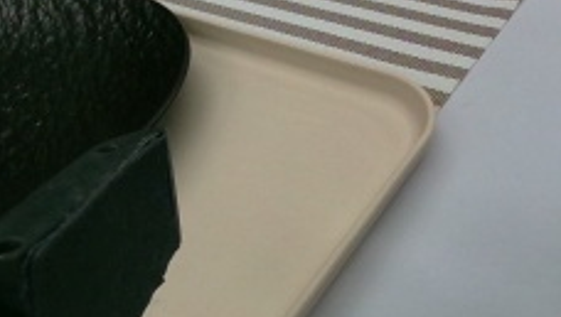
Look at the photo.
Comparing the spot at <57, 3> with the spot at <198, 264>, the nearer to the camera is the spot at <198, 264>.
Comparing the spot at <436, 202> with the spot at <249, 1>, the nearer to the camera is the spot at <436, 202>.
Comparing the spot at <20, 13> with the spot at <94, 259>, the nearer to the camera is the spot at <94, 259>.
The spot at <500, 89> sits 0.232 m from the camera.
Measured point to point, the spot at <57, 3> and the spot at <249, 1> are 0.104 m apart.
